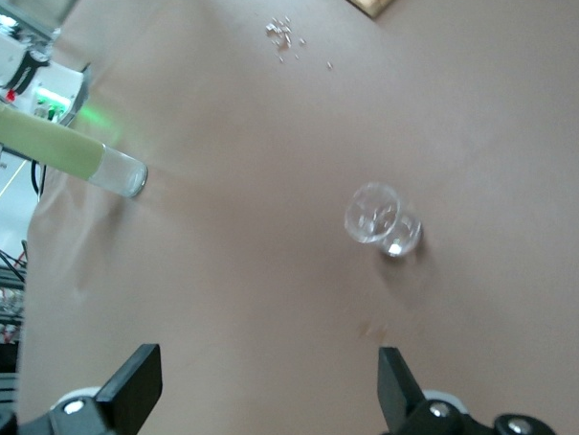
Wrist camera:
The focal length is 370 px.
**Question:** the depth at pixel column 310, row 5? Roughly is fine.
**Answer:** 54 centimetres.

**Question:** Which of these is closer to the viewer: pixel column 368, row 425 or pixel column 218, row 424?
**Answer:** Pixel column 368, row 425.

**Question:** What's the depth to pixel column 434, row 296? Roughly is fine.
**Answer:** 30 centimetres.

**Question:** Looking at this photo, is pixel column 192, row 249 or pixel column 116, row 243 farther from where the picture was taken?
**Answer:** Pixel column 116, row 243.

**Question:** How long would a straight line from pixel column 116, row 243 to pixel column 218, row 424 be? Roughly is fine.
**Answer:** 39 centimetres.

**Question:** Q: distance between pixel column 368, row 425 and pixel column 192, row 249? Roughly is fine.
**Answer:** 32 centimetres.

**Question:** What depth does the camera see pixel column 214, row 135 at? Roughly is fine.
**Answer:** 58 centimetres.

